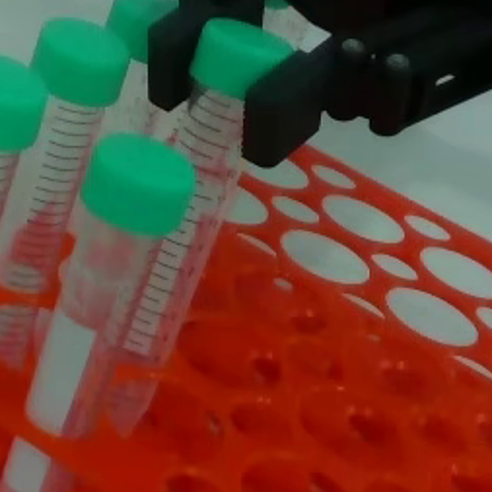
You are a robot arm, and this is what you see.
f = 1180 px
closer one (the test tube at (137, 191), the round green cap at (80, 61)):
the test tube
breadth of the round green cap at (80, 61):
2.0 cm
